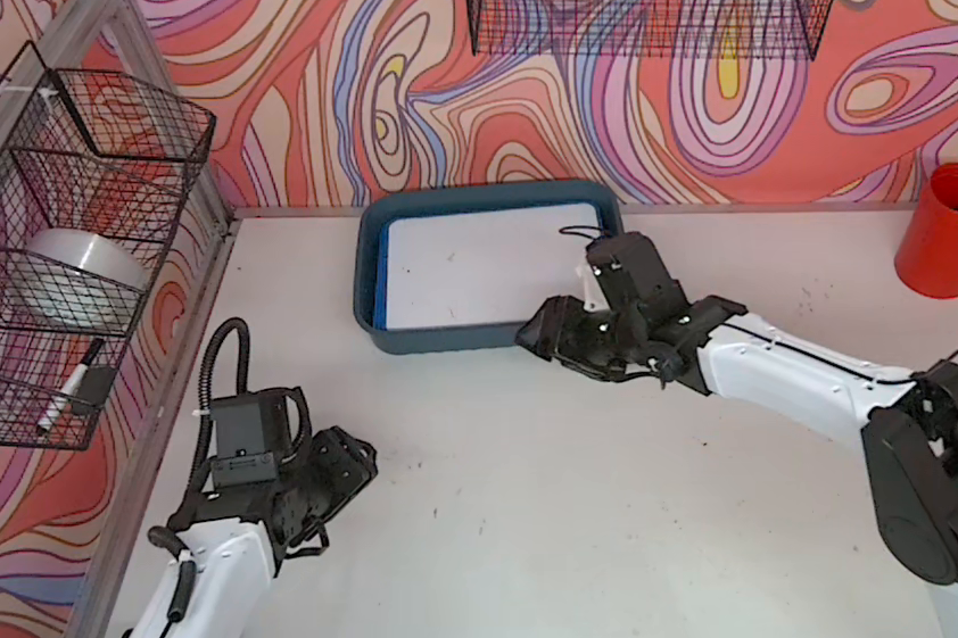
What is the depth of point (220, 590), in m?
0.528
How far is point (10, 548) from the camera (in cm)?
81.5
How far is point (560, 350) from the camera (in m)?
0.834
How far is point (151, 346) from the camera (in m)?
1.085
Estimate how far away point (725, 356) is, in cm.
67.7
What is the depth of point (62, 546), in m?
0.891
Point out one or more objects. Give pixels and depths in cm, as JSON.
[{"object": "silver tape roll", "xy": [97, 273], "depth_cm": 71.1}, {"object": "left wire basket", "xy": [13, 284], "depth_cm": 71.6}]
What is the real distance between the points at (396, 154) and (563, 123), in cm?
24.5
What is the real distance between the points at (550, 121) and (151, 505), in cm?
68.5
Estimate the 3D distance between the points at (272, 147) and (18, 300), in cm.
49.1
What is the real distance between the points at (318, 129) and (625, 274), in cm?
60.3
